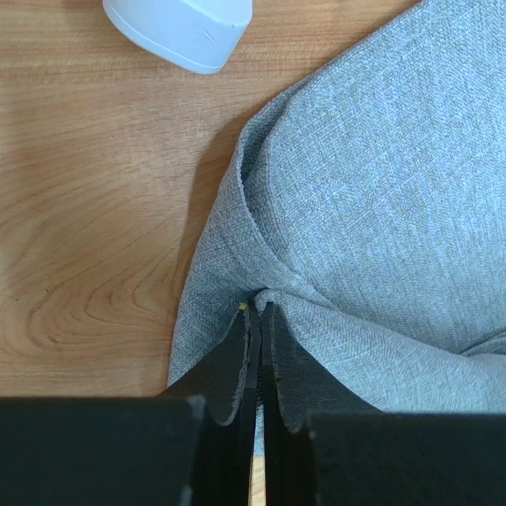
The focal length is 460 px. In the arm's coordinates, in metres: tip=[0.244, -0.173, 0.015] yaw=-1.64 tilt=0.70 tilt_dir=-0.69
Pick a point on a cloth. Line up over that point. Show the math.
Cloth: pixel (436, 215)
Where the gripper would land: (249, 304)
Error right in the picture: about 0.083 m
Error up in the picture: about 0.024 m
Picture right, in the arm's axes = (cos(yaw), sin(yaw)) = (cos(-1.64), sin(-1.64)) = (-0.069, -0.998)
Picture up, in the arm's axes = (-sin(yaw), cos(yaw)) = (0.998, -0.069)
Move = error right * picture right + error up * picture up = 0.083 * (-0.069, -0.998) + 0.024 * (0.998, -0.069) = (0.018, -0.084) m
New position = tip + move = (0.244, -0.173) + (0.018, -0.084) = (0.262, -0.257) m
Length of the move = sqrt(0.018^2 + (-0.084)^2) = 0.086 m
Lined up already (within 0.02 m)? 0.086 >= 0.02, so no
